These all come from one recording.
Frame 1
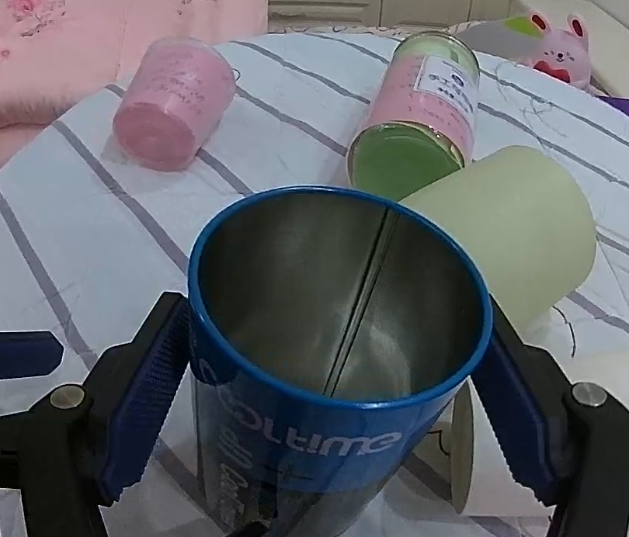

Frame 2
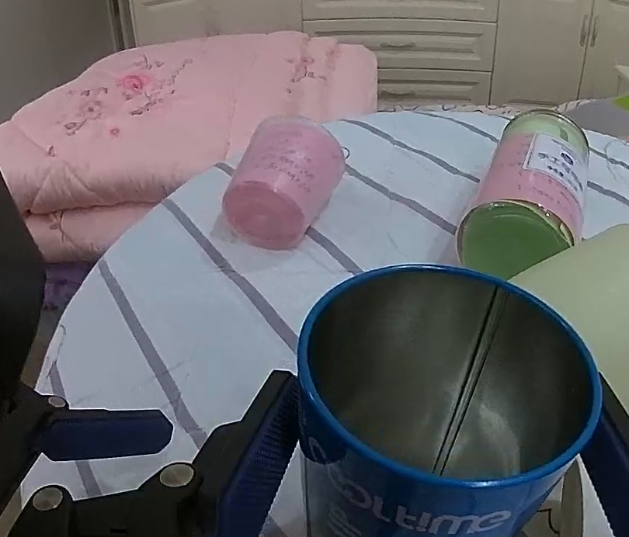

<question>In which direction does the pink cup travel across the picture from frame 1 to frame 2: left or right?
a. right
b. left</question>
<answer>a</answer>
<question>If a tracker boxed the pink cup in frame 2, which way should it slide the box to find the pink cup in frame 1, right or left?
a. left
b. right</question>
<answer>a</answer>
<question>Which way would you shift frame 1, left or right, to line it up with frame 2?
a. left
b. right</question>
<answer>b</answer>
